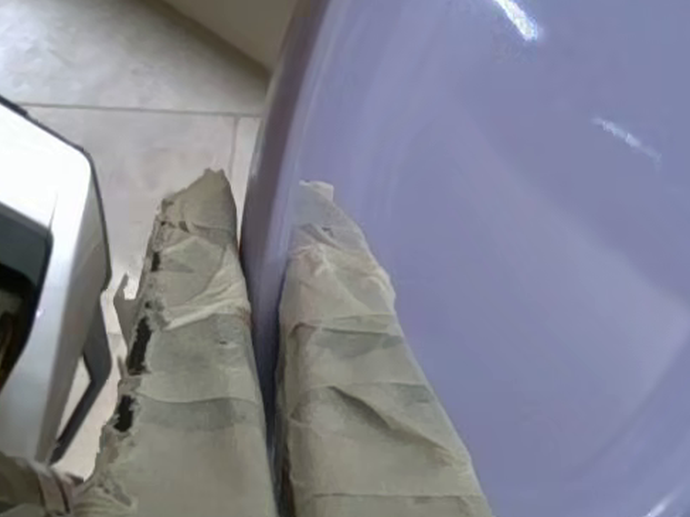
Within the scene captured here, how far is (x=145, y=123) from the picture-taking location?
1.22 meters

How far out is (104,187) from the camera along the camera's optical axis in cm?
121.3

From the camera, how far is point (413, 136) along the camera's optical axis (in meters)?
0.16

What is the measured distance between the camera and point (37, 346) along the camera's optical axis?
92.2cm

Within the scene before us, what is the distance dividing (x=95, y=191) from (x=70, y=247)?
6.5 centimetres

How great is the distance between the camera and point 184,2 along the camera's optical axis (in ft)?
3.65

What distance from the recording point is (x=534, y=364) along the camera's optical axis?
18.2 cm

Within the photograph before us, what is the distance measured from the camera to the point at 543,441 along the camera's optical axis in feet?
0.61

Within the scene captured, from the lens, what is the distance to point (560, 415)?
187 mm

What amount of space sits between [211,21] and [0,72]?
0.27 metres

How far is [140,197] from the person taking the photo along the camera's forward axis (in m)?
1.25

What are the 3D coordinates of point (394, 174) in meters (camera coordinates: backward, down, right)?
(-0.156, -0.014, 0.007)

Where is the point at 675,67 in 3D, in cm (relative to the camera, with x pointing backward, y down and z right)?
(-18.2, -3.5, 5.9)

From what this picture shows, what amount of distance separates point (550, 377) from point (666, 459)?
3.4cm

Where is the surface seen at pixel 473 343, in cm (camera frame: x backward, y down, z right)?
(-17.4, 1.5, 2.2)
